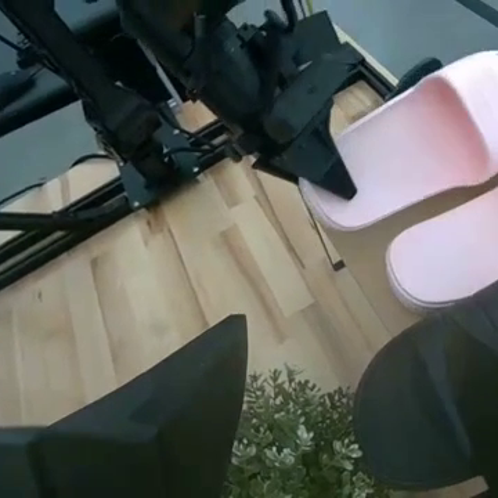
Question: Which edge of the photo, right or left, is the pink slide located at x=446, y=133 farther from?
Answer: left

Question: To push the pink slide out of the shot without it ever being centred, should the camera turn left or right?
Answer: left

